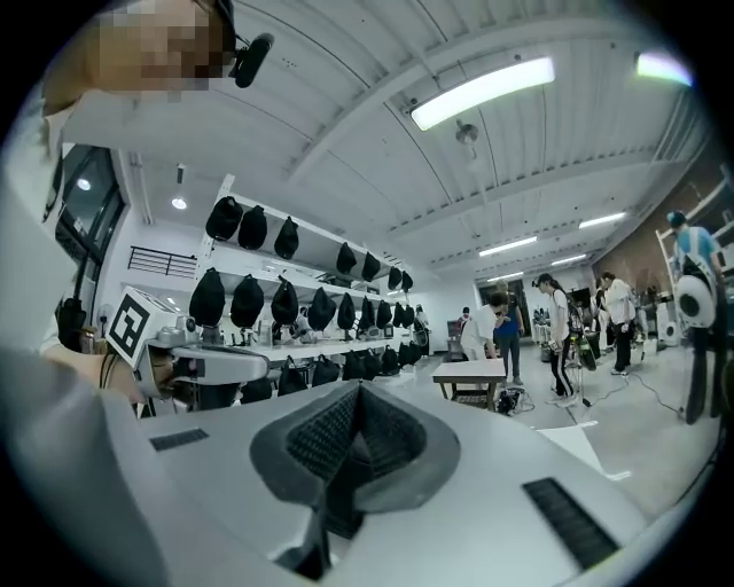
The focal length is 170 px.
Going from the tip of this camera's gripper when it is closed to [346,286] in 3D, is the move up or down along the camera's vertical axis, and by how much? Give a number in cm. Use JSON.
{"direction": "up", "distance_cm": 13.8}

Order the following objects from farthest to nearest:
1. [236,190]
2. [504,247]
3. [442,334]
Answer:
[442,334]
[504,247]
[236,190]

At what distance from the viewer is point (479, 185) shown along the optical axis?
1.716 m

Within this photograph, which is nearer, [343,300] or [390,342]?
[343,300]

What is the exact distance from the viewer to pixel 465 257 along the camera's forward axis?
3.999 meters

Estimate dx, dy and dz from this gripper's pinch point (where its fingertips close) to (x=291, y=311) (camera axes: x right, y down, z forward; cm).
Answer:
(-38.3, 3.4, 76.6)

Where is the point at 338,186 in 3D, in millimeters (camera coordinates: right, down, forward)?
(-345, -1393, 2000)

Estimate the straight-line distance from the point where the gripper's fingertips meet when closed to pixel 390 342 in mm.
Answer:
1602

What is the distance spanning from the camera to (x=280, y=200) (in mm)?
2068

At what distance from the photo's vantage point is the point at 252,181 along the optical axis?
1674mm

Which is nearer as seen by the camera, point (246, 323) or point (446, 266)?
point (246, 323)

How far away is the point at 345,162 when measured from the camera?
65.03 inches

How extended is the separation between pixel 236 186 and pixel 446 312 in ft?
18.177

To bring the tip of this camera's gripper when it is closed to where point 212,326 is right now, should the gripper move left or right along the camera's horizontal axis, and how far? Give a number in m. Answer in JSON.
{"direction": "left", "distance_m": 0.715}

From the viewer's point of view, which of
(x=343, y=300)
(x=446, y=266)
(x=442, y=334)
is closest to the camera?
(x=343, y=300)

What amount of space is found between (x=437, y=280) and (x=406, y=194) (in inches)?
140.09

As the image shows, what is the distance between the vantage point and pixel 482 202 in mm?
2029

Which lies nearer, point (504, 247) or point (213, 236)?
point (213, 236)

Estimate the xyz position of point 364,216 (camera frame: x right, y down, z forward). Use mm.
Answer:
(-28, -1260, 2631)

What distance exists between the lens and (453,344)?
450.2cm

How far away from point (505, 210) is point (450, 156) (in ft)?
5.430

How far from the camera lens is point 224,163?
131.5 centimetres

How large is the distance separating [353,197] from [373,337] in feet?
6.140

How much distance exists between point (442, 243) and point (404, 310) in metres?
2.554

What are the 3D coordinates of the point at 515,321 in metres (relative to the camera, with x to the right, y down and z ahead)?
(2.404, 0.430, 2.268)

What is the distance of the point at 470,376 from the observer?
4.218 ft

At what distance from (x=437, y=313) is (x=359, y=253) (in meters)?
4.278
